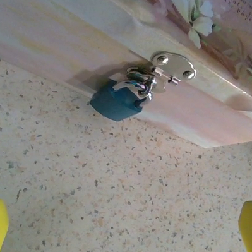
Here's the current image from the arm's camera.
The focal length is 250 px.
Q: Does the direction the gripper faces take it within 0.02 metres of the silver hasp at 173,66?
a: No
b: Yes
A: a: No
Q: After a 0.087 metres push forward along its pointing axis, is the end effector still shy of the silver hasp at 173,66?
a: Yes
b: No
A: b: No
